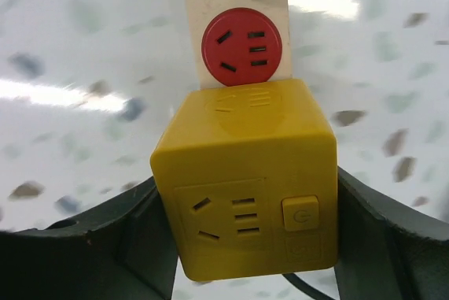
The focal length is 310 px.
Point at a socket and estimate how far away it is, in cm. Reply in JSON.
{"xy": [241, 49], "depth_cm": 13.9}
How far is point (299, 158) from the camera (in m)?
0.10
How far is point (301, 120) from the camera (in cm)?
10.1
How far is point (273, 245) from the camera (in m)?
0.11
